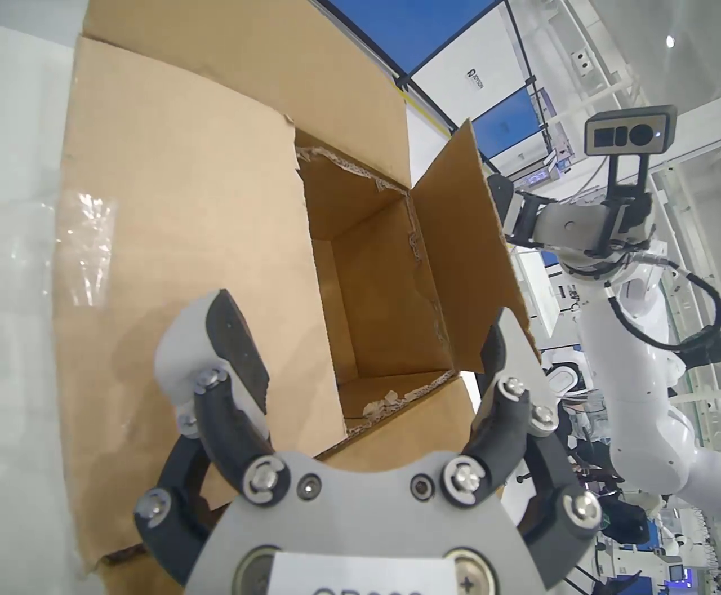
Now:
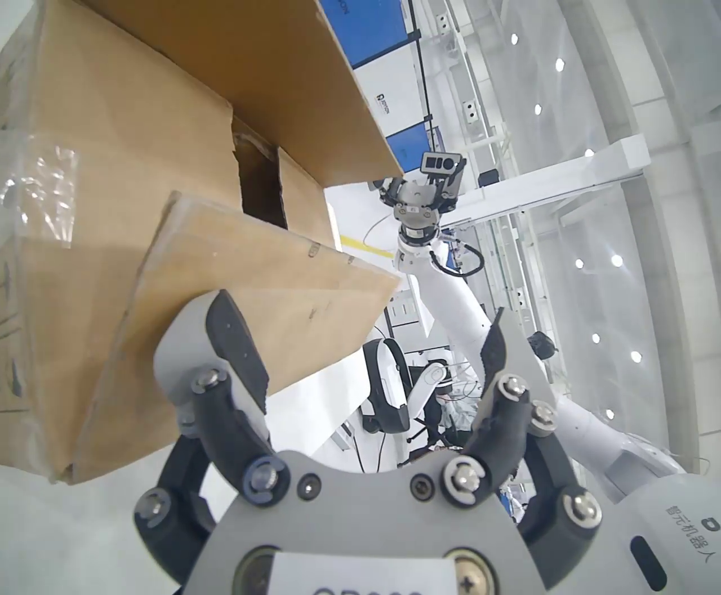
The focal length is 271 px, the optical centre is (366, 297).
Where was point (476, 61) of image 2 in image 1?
[579, 5]
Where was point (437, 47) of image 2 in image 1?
[530, 3]
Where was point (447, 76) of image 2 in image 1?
[547, 30]
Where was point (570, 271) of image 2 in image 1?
out of view
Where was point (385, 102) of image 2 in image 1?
[477, 77]
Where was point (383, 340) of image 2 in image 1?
hidden
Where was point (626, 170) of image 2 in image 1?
out of view
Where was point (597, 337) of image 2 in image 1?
out of view
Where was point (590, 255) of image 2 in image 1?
out of view
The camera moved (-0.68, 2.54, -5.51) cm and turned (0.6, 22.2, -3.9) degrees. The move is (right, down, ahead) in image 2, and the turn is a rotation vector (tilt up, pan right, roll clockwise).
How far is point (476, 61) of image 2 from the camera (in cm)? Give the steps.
In image 1: (579, 5)
Lens distortion: too large to triangulate
Depth by eye ≈ 608.9 cm
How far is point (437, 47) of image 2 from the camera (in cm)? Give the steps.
In image 1: (530, 3)
Lens distortion: too large to triangulate
Depth by eye ≈ 555.1 cm
